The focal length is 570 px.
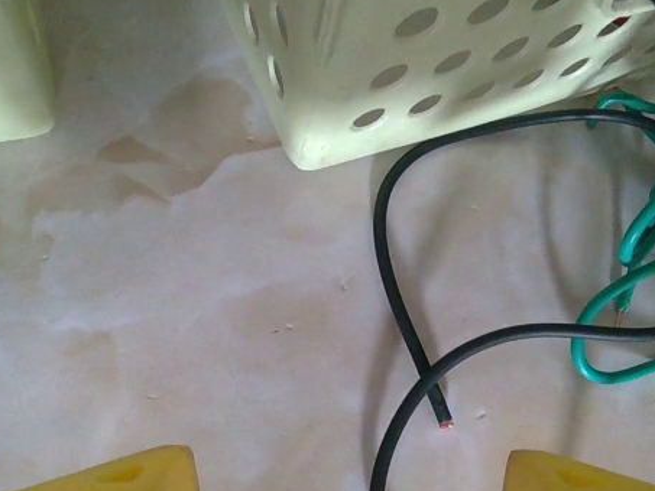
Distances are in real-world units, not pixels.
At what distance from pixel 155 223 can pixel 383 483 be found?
0.078 metres

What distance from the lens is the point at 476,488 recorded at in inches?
4.87

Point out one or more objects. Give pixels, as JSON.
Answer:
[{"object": "black cable", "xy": [386, 269]}]

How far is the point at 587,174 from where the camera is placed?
6.35 inches

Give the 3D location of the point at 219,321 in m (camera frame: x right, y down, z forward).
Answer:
(-0.024, 0.017, 0.128)

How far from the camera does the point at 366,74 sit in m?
0.107

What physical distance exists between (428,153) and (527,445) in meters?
0.078

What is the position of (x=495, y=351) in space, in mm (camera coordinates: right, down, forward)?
(41, 26, 137)

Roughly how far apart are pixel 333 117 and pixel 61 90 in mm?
71

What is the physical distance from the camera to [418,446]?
12.5 cm

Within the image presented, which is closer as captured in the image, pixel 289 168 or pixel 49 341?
pixel 49 341

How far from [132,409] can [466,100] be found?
0.102 meters

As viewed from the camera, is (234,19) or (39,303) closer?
(39,303)

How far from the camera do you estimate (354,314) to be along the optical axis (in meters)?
0.134

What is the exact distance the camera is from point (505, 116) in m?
0.158

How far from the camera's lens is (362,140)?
5.33 inches

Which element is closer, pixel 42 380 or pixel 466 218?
pixel 42 380

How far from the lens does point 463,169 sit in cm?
15.5
